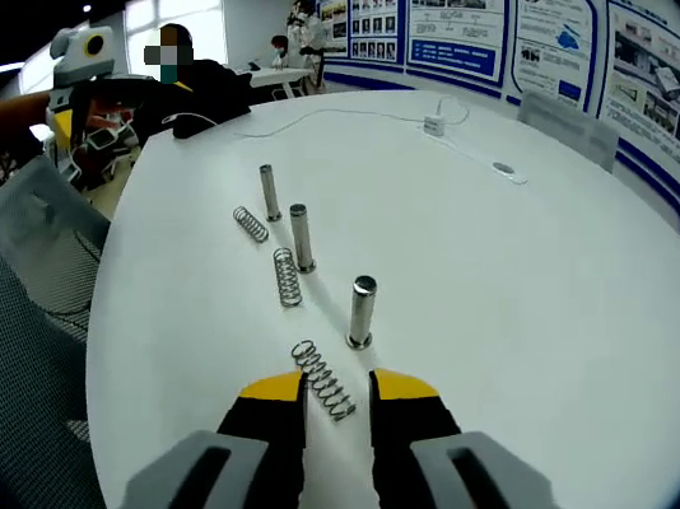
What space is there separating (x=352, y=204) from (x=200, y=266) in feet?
0.550

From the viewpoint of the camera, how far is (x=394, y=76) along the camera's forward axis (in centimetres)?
261.1

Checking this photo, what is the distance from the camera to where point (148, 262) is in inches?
8.63

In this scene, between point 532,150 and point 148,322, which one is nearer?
point 148,322

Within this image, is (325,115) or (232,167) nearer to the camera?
(232,167)

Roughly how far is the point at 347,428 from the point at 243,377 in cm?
7.0

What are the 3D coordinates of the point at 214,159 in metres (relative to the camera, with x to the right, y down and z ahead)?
(-0.212, -0.159, 0.399)

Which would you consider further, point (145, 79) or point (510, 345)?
point (145, 79)

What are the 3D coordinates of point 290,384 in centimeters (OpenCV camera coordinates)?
(-1.8, 4.9, 9.2)

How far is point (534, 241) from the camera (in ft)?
0.795

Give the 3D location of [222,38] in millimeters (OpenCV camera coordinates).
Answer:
(-1878, -3406, 2917)

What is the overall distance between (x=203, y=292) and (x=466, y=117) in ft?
2.560

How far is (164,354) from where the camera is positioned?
0.152 metres

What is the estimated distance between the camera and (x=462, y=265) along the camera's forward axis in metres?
0.219

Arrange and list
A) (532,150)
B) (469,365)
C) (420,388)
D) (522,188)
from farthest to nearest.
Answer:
(532,150), (522,188), (469,365), (420,388)

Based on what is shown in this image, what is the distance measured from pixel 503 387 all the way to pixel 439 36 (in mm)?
2847

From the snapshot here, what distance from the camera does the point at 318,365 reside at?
0.156 m

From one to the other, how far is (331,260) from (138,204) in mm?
309

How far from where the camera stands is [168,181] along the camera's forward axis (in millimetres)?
352

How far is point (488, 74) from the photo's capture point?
5.342ft

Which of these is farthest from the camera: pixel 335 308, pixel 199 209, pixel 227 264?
pixel 199 209

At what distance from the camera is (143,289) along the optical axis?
194 millimetres

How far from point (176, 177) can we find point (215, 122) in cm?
31.5
